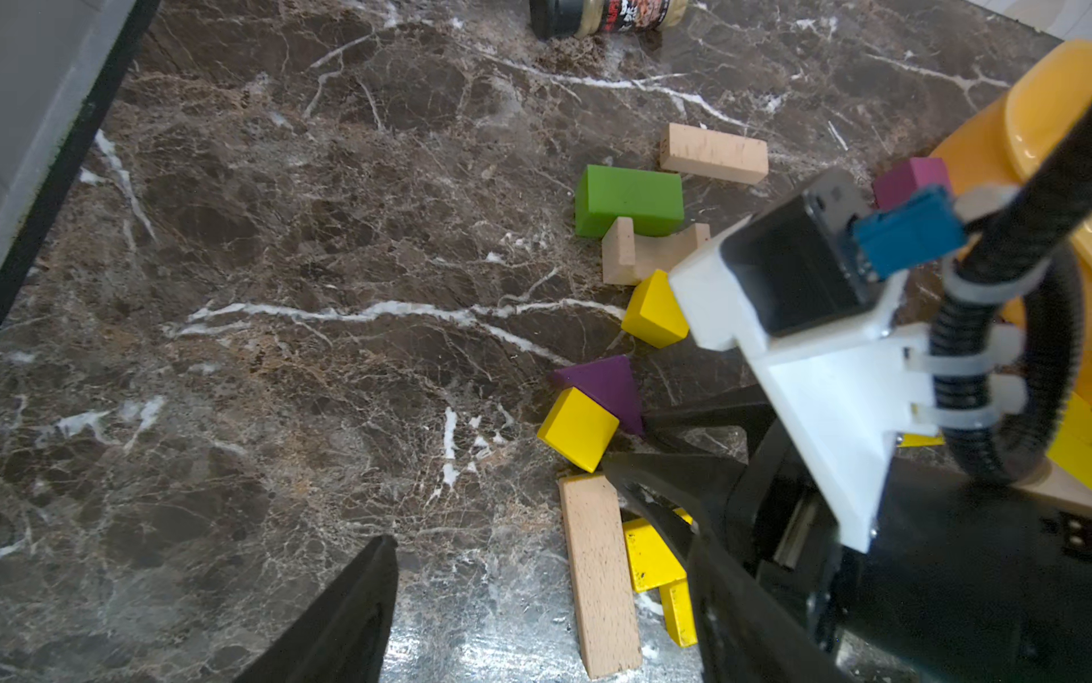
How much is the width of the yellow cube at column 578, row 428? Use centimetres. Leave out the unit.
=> 3.4
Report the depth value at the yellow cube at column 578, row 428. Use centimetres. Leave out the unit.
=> 19.7
